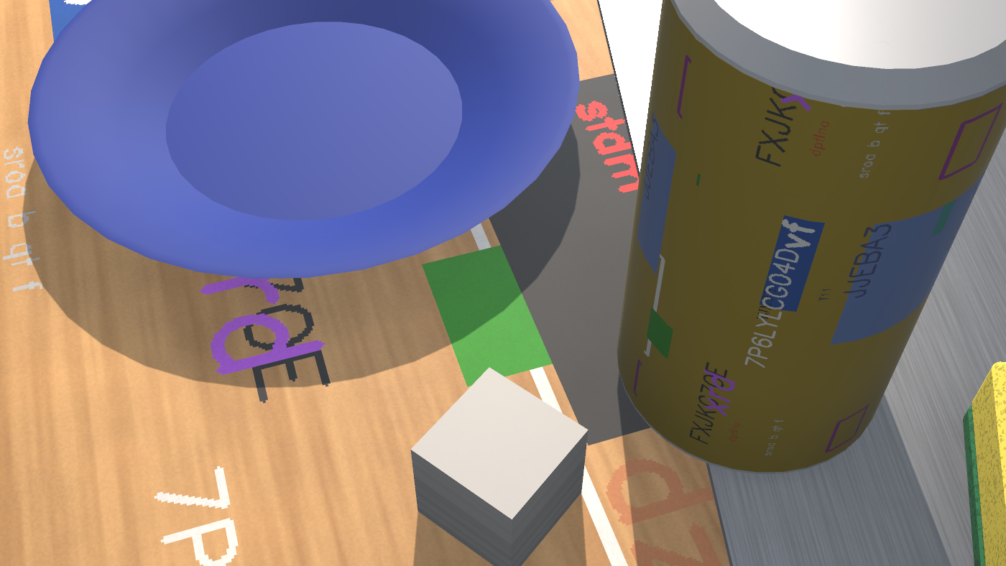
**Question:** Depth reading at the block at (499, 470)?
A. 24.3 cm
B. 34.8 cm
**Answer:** A

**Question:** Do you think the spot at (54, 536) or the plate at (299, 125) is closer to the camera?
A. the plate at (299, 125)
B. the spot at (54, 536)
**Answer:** B

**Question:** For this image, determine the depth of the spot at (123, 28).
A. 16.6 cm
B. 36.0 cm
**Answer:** B

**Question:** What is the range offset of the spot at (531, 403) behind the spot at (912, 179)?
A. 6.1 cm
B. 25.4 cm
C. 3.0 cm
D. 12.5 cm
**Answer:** A

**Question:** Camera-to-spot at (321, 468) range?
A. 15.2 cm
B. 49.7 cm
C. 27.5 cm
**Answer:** C

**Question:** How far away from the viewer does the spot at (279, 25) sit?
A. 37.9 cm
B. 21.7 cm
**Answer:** A

